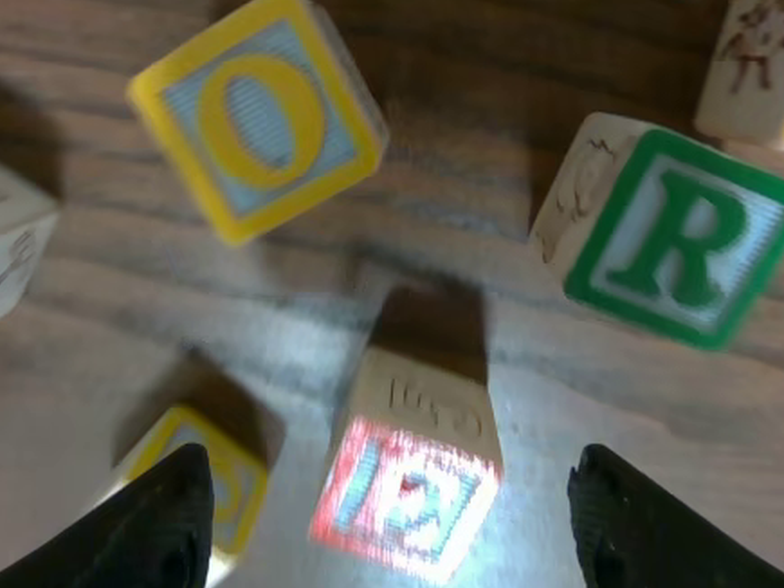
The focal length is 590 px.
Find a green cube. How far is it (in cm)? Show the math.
Location: (667, 224)
Edge pixels: (553, 185), (768, 278)
Size in pixels = √((768 − 553)² + (278 − 185)²) = 234 px
Physical size ≈ 3.9 cm
Depth = focal length × physical size / size in pixels = 590 × 3.9 / 234 = 9.8 cm
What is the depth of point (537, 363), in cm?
13.2
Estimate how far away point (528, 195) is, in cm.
12.0
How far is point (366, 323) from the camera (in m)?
0.131
